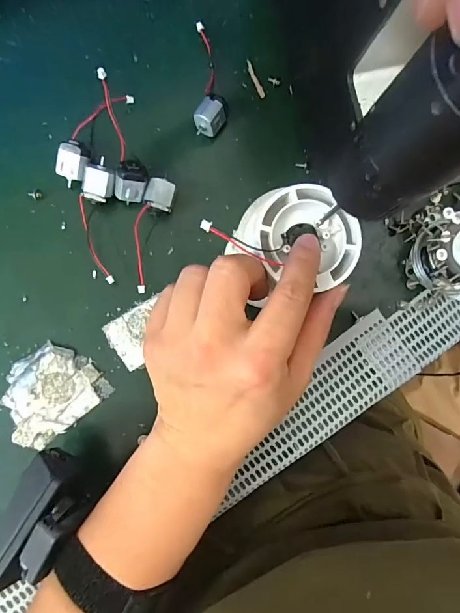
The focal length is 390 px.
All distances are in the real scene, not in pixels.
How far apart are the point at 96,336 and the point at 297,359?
14.1cm

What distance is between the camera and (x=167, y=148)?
0.887 feet

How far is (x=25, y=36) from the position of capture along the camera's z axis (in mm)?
255

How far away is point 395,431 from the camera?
0.397 metres

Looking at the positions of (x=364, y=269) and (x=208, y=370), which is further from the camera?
(x=364, y=269)

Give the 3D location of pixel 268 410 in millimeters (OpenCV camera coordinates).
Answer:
(17, 48, 177)

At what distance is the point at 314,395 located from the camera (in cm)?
27.3

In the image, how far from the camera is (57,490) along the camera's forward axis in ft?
0.676

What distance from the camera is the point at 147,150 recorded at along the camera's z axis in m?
0.267

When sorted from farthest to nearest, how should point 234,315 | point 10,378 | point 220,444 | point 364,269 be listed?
1. point 364,269
2. point 10,378
3. point 220,444
4. point 234,315

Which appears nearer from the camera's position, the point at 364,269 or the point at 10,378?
the point at 10,378

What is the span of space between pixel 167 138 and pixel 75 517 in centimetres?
24.4

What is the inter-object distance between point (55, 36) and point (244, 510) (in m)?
0.356

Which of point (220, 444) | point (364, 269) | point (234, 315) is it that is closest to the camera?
point (234, 315)

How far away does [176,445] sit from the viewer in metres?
0.197

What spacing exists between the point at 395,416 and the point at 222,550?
0.237 m

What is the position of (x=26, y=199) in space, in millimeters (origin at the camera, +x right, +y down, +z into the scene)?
(-135, -71, 256)

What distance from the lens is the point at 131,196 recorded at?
0.823 ft

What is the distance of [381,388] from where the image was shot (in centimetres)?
27.4

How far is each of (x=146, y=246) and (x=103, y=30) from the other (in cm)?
15.0

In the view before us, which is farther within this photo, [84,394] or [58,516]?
[84,394]

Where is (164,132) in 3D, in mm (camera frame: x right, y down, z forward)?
(-46, -122, 270)

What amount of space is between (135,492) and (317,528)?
152mm
